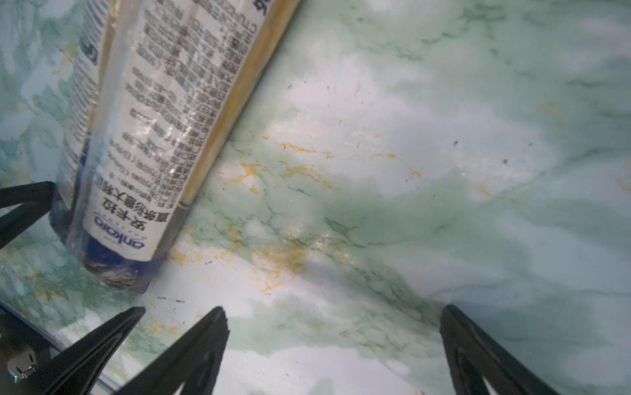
Q: How far ahead of the fingertips is the white label at pixel (x=196, y=37), measured along the gripper's pointing direction?
A. 33 millimeters
B. 17 millimeters
A: A
Q: Work out how far left or right the white label at pixel (x=196, y=37) is from the claw.
A. right: 48 millimeters
B. left: 48 millimeters
A: B
Q: I'm the arm. In my wrist camera, how far is the white label at pixel (x=196, y=37) above or below where I'm pointing?
A. up: 100 millimeters
B. down: 100 millimeters
A: A
